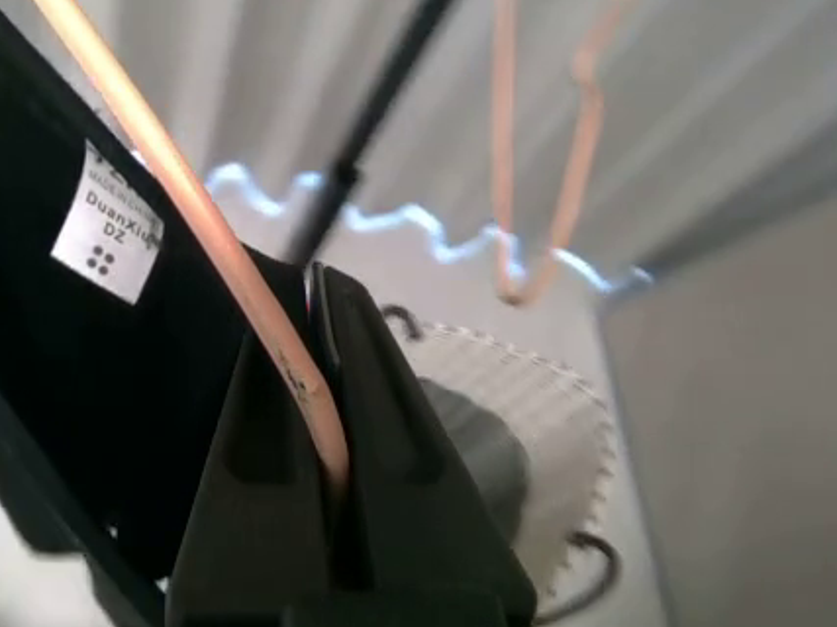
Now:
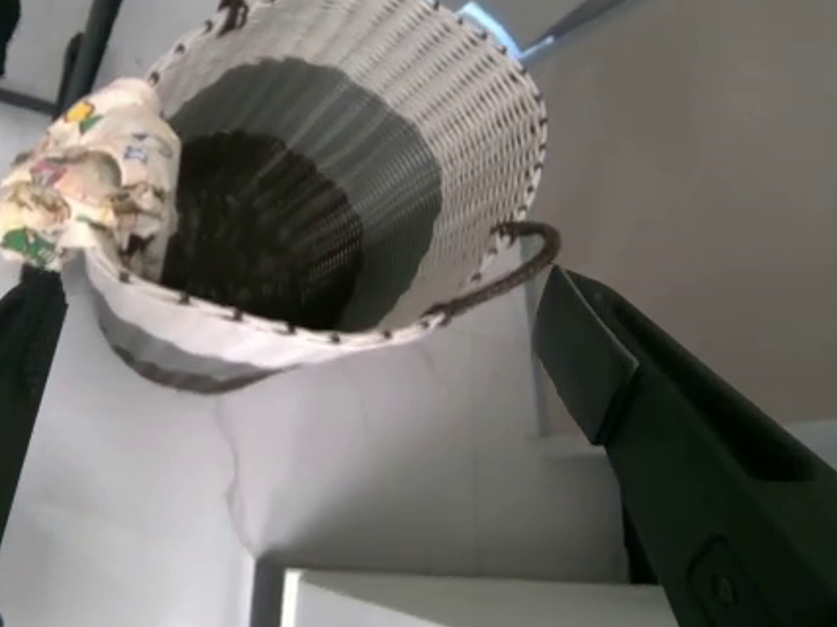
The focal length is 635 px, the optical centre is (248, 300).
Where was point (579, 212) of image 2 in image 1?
[690, 452]
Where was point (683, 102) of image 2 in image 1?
[775, 352]
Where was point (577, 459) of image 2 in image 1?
out of view
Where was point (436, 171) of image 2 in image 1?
[523, 455]
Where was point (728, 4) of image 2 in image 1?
[801, 262]
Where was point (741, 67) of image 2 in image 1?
[827, 323]
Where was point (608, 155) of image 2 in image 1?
[710, 397]
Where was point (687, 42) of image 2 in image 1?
[768, 294]
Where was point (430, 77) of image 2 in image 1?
[505, 385]
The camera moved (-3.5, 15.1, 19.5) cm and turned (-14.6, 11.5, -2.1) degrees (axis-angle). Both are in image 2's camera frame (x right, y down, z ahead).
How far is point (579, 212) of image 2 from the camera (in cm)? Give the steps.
Same point in image 1: (690, 452)
Lens distortion: too large to triangulate
Estimated depth: about 115.9 cm
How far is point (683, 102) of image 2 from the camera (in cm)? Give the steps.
Same point in image 1: (775, 352)
Lens distortion: too large to triangulate
Estimated depth: about 103.0 cm
